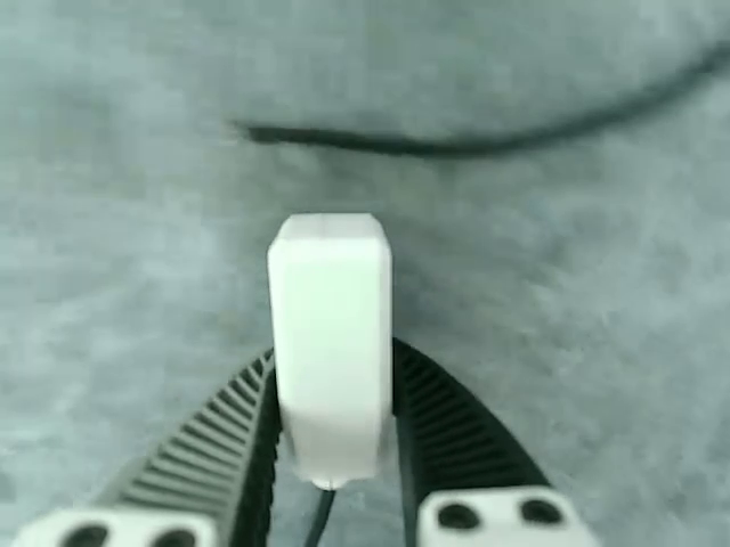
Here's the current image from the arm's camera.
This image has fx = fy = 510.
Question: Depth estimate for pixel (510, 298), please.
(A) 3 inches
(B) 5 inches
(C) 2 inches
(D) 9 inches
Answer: B

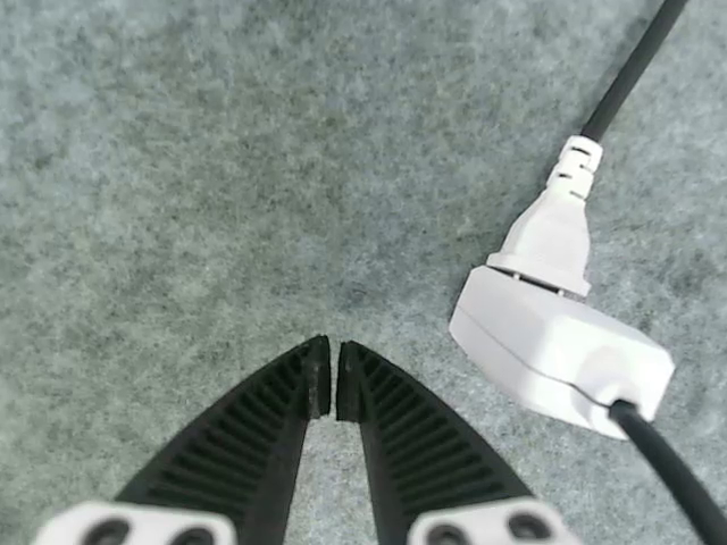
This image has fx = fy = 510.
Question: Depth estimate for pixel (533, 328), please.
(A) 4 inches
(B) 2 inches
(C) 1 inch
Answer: A

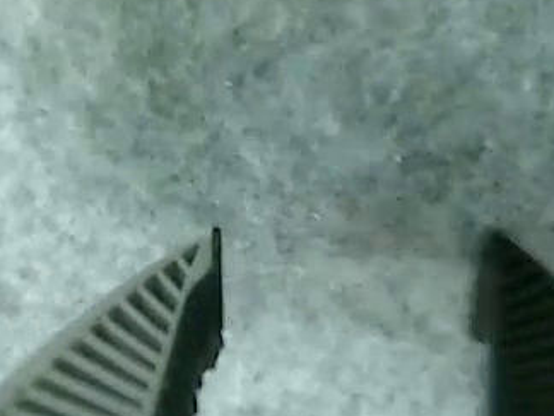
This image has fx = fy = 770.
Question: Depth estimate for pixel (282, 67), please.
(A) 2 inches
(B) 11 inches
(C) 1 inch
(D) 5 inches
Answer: D

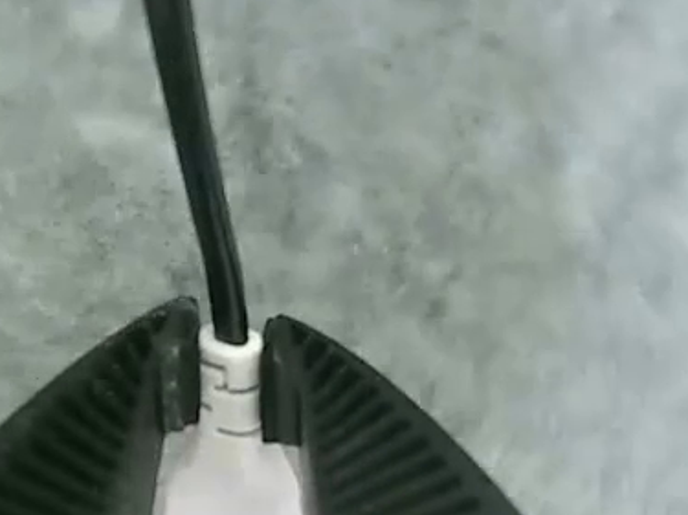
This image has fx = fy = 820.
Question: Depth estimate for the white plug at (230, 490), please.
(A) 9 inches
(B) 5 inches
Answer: B

